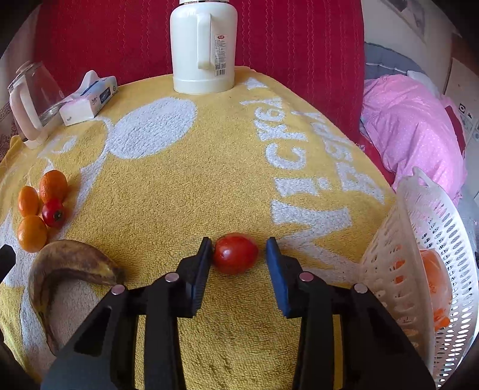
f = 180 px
The tomato at (236, 253) is approximately twenty-eight millimetres in width.
Of the tomato at (236, 253) and the yellow towel at (168, 192), the one with the larger depth is the yellow towel.
The direct distance between the tomato at (236, 253) and the yellow towel at (168, 192) works out to eighty-six millimetres.
